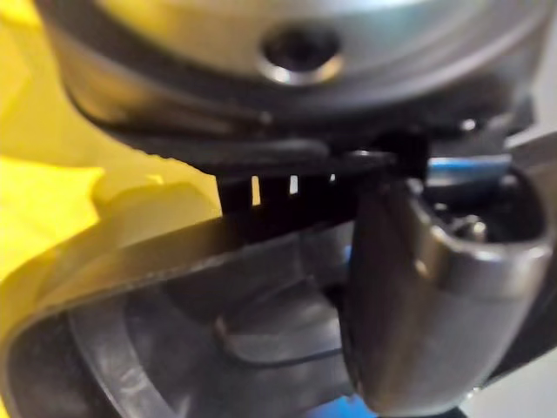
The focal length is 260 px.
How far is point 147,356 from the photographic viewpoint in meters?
0.11

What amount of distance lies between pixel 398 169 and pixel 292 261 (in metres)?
0.06

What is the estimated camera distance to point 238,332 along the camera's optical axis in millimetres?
114

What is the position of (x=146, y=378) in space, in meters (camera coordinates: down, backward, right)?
(0.064, -0.108, -0.059)

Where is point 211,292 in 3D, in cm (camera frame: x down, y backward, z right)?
(2.7, -10.3, -3.1)

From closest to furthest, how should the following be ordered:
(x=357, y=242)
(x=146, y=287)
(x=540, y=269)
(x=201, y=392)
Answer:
(x=540, y=269) → (x=357, y=242) → (x=146, y=287) → (x=201, y=392)

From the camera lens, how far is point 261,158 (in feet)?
0.20

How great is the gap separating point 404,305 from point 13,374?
101 mm

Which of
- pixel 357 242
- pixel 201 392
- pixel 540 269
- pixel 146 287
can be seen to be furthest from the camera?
pixel 201 392

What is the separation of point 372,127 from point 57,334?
110mm

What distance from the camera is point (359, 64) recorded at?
0.04m

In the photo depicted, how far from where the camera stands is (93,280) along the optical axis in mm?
66

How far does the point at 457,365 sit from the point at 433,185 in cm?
3.6

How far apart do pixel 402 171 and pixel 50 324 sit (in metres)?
0.11

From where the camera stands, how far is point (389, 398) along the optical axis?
61mm

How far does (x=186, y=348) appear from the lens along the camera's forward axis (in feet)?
0.37

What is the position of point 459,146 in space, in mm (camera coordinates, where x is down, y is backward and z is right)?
(-14, -49, 32)

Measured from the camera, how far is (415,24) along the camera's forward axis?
1.63 inches

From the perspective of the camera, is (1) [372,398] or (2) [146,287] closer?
(1) [372,398]

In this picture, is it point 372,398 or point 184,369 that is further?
point 184,369

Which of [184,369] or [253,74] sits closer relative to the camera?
[253,74]

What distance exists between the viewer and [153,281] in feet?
0.21

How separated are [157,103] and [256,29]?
22 millimetres
